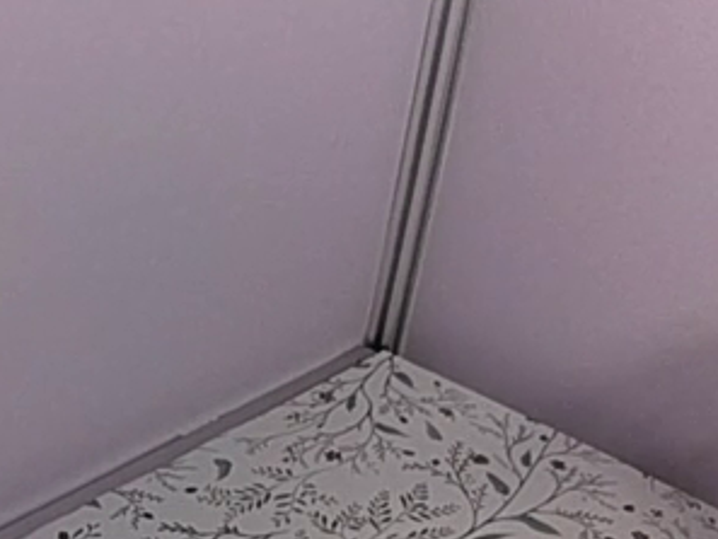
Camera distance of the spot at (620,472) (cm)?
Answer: 69.2cm
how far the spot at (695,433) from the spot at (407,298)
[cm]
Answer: 32.3cm
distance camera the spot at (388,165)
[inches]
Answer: 31.3in
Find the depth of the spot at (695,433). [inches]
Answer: 28.5in
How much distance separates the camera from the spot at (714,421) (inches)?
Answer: 28.0in
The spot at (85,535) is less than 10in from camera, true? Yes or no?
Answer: no
